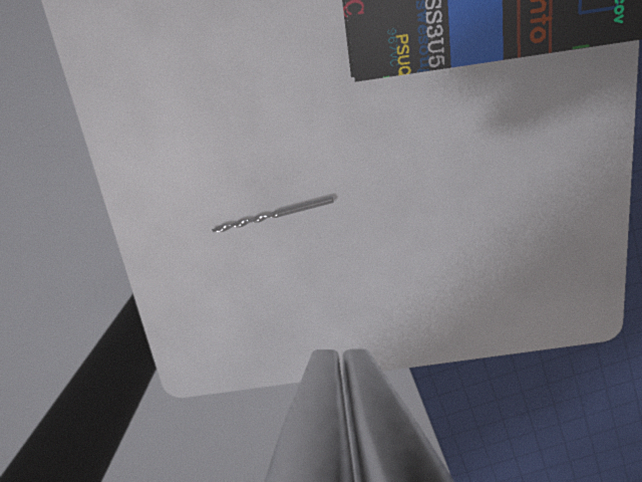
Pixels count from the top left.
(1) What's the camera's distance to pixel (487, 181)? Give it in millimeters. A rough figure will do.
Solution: The camera is 242 millimetres from pixel (487, 181).
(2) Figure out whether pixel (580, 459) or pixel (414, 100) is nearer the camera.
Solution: It looks like pixel (414, 100) is nearer.
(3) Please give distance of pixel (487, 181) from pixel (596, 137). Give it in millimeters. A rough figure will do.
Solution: Somewhere around 51 millimetres.
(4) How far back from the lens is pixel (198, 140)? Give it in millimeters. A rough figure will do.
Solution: 234 millimetres from the camera.
